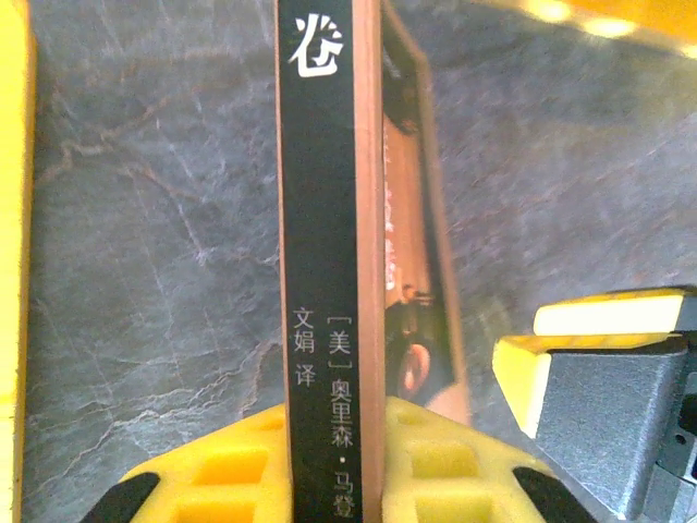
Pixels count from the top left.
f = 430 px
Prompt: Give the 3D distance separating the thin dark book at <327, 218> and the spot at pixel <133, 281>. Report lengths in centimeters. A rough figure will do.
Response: 11 centimeters.

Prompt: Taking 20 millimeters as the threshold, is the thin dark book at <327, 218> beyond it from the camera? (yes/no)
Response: Yes.

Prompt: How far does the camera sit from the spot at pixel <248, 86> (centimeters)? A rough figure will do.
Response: 17 centimeters.

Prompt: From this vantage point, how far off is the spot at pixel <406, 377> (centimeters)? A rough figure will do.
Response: 19 centimeters.

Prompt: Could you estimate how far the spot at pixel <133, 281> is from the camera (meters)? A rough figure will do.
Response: 0.14 meters.

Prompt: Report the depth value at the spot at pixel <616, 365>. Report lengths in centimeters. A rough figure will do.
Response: 13 centimeters.

